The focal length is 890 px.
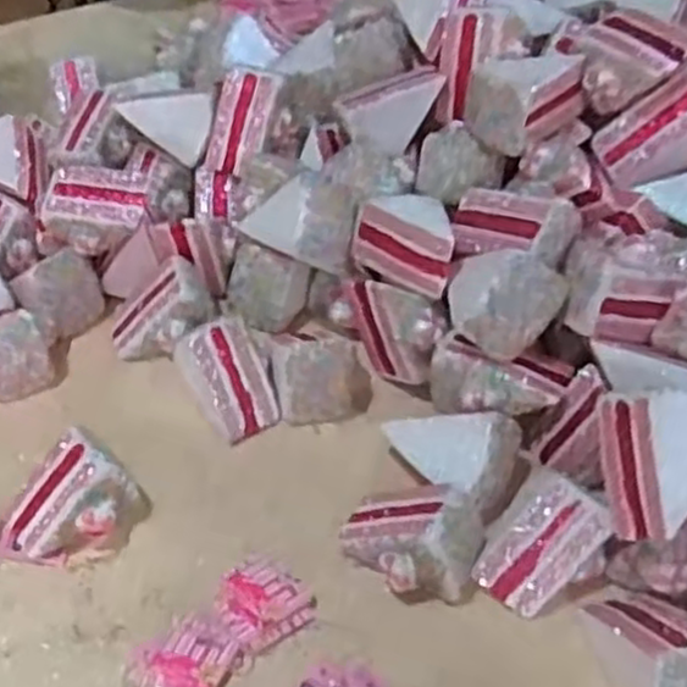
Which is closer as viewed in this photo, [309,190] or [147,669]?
[147,669]

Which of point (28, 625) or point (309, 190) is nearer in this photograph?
point (28, 625)

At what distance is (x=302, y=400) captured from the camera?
689 mm

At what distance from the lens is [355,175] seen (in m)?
0.750

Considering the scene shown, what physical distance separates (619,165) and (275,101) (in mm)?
289

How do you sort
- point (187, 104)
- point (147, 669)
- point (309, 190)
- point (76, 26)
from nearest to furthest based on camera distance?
1. point (147, 669)
2. point (309, 190)
3. point (187, 104)
4. point (76, 26)

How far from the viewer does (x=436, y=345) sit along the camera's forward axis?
68.4cm

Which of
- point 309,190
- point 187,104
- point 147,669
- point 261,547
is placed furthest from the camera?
point 187,104

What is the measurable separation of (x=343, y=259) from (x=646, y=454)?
0.276 meters

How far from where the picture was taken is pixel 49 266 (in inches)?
28.34

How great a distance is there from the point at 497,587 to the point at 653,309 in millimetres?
229

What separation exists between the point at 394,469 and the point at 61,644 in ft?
0.900

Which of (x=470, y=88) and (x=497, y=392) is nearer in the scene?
(x=497, y=392)

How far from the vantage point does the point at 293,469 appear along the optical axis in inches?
26.51

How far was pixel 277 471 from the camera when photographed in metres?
0.670

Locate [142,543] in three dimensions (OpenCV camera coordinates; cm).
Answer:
(-14.4, 14.4, 61.8)

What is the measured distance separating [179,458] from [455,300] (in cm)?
23.6

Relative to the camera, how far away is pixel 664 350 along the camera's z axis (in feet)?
2.162

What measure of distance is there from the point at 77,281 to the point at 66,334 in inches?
1.95

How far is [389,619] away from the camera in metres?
0.603

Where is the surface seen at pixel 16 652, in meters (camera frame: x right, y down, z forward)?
(-0.219, 0.208, 0.561)

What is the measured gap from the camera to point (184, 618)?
0.578 metres

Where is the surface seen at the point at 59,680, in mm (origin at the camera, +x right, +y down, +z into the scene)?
(-185, 220, 547)
